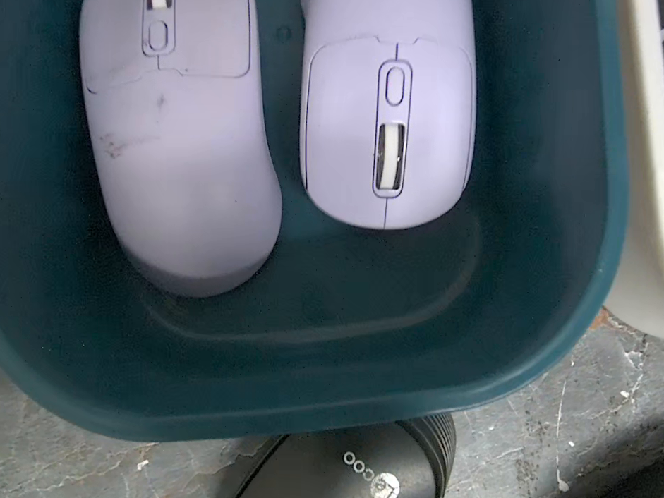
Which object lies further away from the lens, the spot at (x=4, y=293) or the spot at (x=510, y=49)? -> The spot at (x=510, y=49)
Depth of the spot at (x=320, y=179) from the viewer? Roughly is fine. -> 0.16m
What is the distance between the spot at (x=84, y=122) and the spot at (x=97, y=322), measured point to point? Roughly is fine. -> 0.07m
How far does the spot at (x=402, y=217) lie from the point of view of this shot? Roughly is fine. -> 0.16m
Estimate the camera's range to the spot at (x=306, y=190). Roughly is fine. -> 0.16m
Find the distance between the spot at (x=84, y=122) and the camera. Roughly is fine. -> 0.16m
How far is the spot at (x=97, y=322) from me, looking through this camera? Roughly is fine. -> 0.14m
